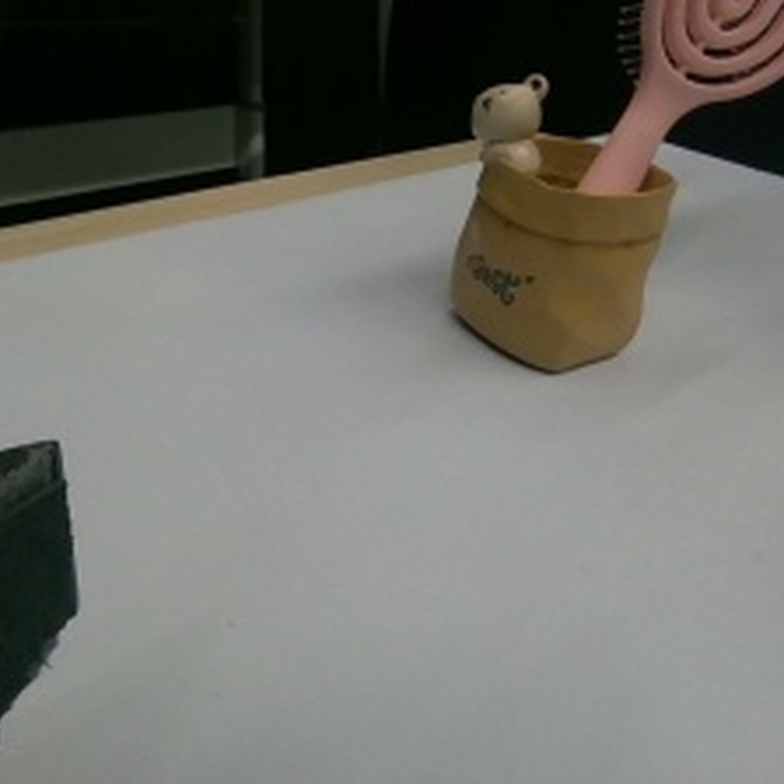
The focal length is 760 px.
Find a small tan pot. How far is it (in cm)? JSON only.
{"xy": [558, 246], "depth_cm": 28.9}
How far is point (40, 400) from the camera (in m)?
0.279
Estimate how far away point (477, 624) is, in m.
0.212
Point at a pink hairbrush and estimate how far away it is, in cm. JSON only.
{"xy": [722, 43], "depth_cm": 28.3}
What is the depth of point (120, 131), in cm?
172.4
